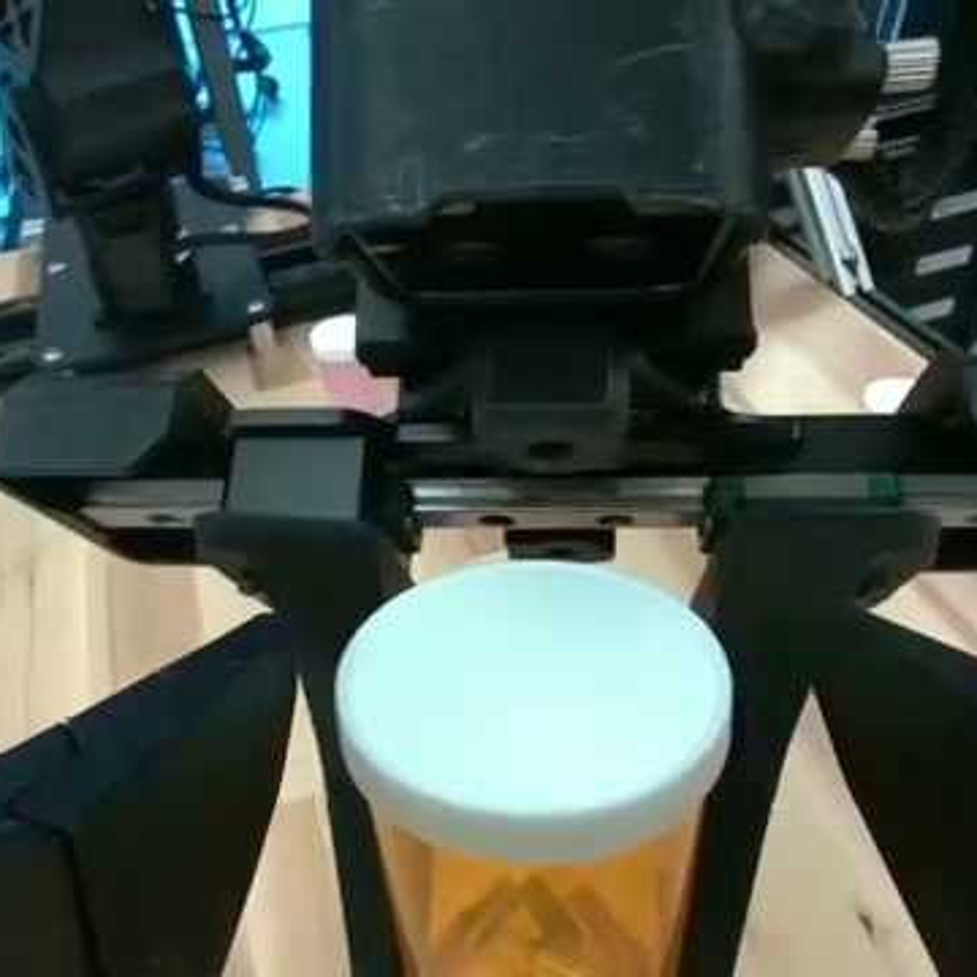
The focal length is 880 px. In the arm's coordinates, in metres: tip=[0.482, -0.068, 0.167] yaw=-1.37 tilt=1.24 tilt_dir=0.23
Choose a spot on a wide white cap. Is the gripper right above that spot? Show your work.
Wide white cap: pixel (533, 679)
Where the gripper would land: (554, 650)
Error right in the picture: about -0.003 m
Error up in the picture: about -0.009 m
Picture right, in the arm's axes = (cos(yaw), sin(yaw)) = (cos(-1.37), sin(-1.37)) = (0.199, -0.980)
Picture up, in the arm's axes = (-sin(yaw), cos(yaw)) = (0.980, 0.199)
Move = error right * picture right + error up * picture up = -0.003 * (0.199, -0.980) + (-0.009) * (0.980, 0.199) = (-0.009, 0.001) m
Target = tip + move = (0.482, -0.068) + (-0.009, 0.001) = (0.473, -0.067) m
Length of the move = sqrt((-0.009)^2 + 0.001^2) = 0.009 m
Lined up (within 0.02 m)? 0.009 < 0.02, so yes
